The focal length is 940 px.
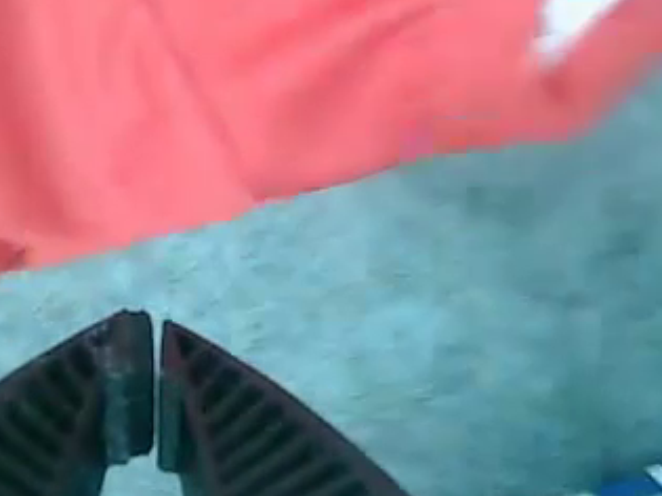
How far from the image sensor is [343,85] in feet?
0.72

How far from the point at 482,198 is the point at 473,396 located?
59mm

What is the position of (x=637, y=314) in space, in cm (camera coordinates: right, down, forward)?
(8.3, 1.8, 27.4)

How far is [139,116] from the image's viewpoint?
8.46 inches

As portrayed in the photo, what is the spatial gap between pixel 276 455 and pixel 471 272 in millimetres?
161

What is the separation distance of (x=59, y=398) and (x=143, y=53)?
0.384ft

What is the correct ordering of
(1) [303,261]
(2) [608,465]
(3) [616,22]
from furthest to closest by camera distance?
(2) [608,465] > (1) [303,261] > (3) [616,22]

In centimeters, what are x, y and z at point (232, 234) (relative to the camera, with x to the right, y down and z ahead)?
(-2.5, -0.3, 24.4)

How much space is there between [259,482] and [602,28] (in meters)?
0.15

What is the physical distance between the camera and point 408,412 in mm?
275

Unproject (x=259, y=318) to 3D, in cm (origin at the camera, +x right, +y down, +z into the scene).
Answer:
(-1.9, 1.9, 25.5)

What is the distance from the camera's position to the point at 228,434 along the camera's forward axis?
4.31 inches

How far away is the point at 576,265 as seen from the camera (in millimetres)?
265

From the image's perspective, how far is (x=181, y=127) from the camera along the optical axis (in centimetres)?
21.7

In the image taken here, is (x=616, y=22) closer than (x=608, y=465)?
Yes

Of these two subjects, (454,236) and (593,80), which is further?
(454,236)

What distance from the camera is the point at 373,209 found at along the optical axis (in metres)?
0.25

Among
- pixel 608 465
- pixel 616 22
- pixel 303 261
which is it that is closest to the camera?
pixel 616 22

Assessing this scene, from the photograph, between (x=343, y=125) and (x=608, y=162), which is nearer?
(x=343, y=125)

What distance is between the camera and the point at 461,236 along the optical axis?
25.6 centimetres

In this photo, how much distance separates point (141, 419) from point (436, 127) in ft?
0.40

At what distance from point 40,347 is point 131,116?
0.239 ft

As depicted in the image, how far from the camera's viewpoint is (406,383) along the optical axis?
0.888 ft
